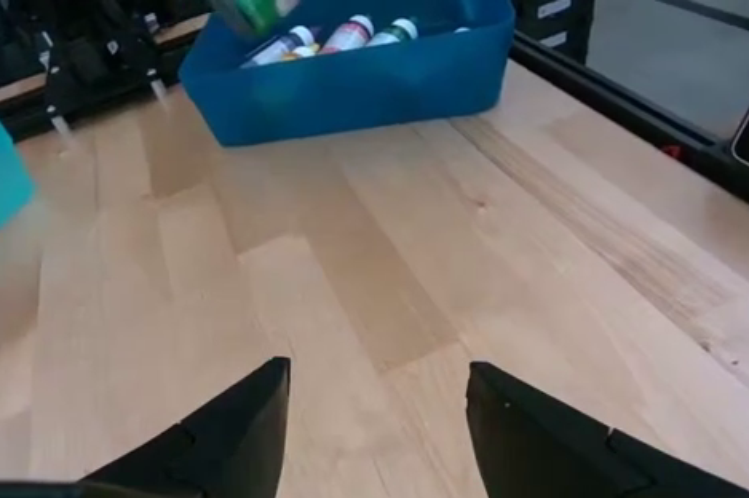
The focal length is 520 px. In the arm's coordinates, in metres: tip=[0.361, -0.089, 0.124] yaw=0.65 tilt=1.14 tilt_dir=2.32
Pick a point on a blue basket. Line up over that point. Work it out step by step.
Blue basket: at (427, 79)
Spot straight below the gripper: below the image
Error right in the image: about 0.048 m
Error up in the image: about 0.326 m
Image right, in the arm's axes = (cos(yaw), sin(yaw)) = (cos(0.65), sin(0.65)) = (0.796, 0.605)
Image up, in the arm's axes = (-sin(yaw), cos(yaw)) = (-0.605, 0.796)
Move = error right * image right + error up * image up = 0.048 * (0.796, 0.605) + 0.326 * (-0.605, 0.796) = (-0.159, 0.289) m
New position = tip + move = (0.361, -0.089) + (-0.159, 0.289) = (0.202, 0.200) m
Length of the move = sqrt((-0.159)^2 + 0.289^2) = 0.330 m
Lined up before moving (within 0.02 m)? 0.330 >= 0.02, so no
